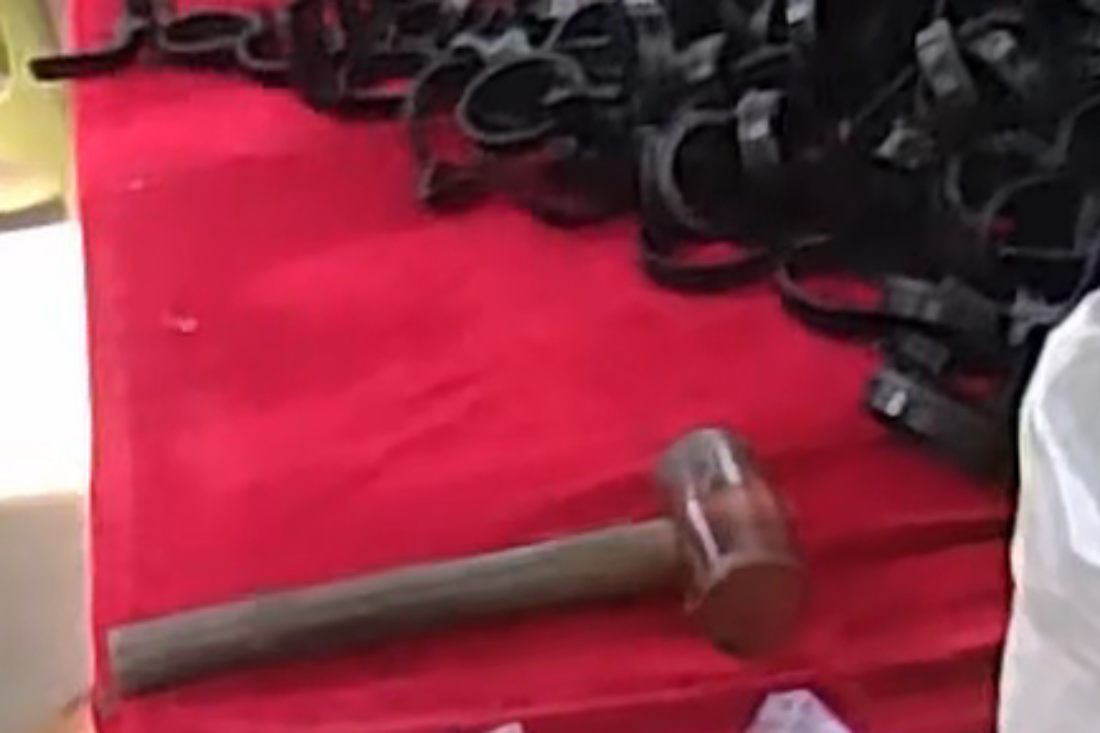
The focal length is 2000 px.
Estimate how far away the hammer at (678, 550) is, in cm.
86.7
